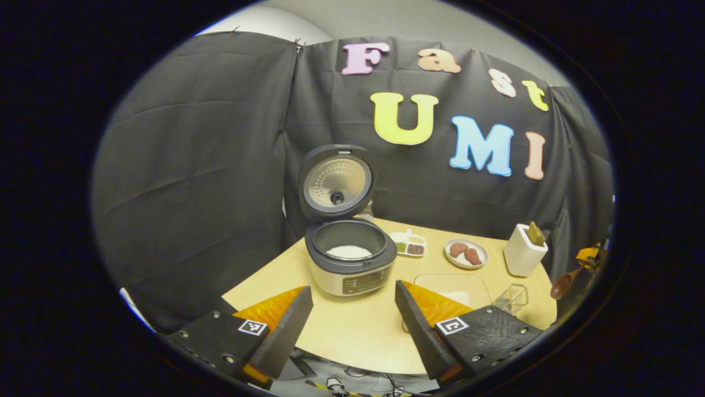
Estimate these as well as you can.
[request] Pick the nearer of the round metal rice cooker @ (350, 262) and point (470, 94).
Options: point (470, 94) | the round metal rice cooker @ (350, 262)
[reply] the round metal rice cooker @ (350, 262)
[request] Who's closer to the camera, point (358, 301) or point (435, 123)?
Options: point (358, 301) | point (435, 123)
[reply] point (358, 301)
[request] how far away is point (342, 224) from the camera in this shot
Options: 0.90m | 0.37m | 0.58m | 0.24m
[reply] 0.58m
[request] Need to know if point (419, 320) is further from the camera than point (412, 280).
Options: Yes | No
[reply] No
